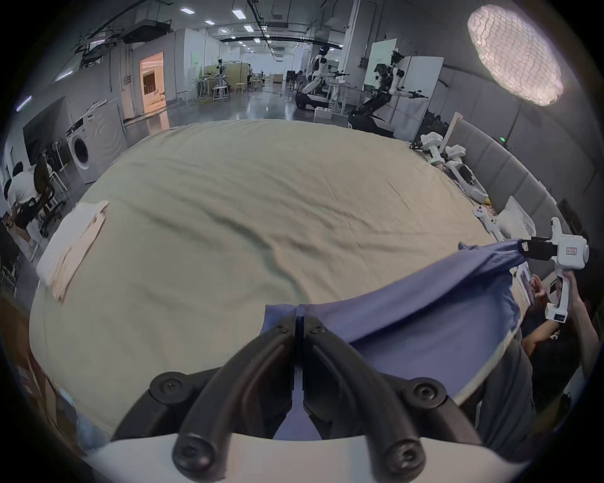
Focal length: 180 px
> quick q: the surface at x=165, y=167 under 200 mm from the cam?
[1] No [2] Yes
[1]
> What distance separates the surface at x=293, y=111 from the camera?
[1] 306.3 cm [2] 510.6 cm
[1]
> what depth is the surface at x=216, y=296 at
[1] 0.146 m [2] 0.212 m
[2]
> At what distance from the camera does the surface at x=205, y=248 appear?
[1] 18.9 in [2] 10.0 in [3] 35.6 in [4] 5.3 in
[2]
